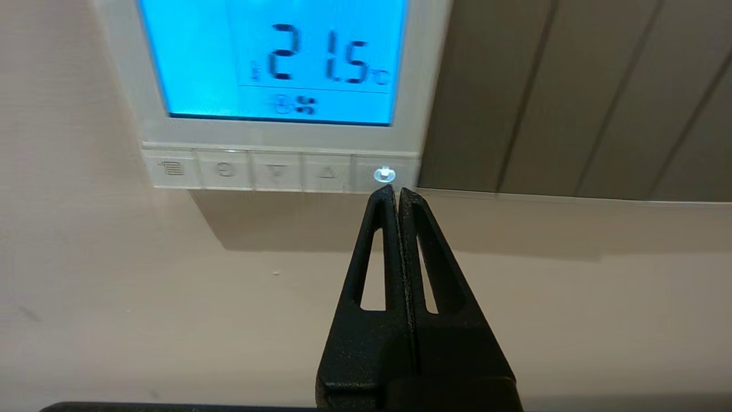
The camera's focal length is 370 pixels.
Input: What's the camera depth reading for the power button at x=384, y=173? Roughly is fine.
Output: 5 in
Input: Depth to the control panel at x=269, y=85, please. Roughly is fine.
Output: 4 in
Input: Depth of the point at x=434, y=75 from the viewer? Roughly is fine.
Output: 4 in
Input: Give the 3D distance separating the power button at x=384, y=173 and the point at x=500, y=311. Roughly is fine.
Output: 5 in
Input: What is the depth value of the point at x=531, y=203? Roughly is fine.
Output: 6 in
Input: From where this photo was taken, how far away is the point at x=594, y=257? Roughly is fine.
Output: 7 in
